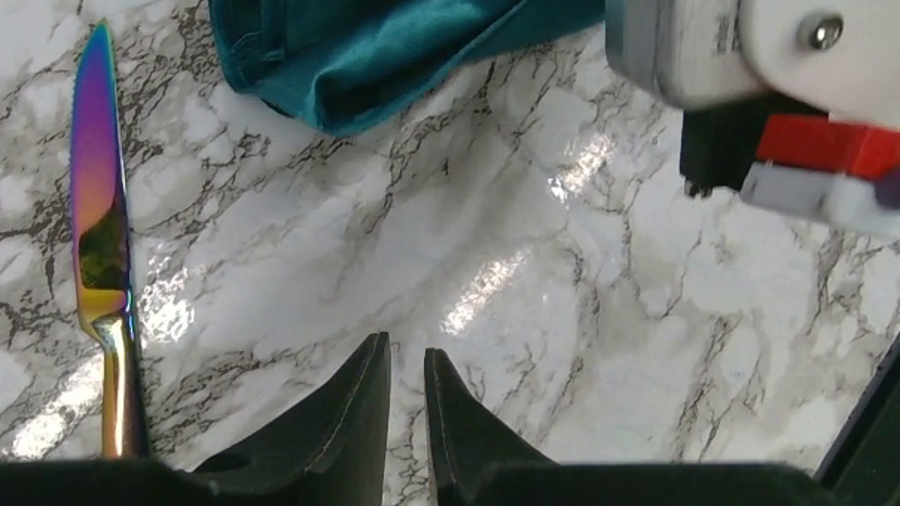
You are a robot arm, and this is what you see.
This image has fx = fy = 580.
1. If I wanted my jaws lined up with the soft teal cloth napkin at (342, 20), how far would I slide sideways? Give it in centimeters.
2.5 cm left.
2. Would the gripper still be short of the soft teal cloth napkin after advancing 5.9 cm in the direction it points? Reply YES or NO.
YES.
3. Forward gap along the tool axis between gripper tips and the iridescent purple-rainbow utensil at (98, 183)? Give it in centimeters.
Around 9.0 cm.
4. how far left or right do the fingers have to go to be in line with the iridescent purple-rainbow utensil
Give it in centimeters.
11.9 cm left.
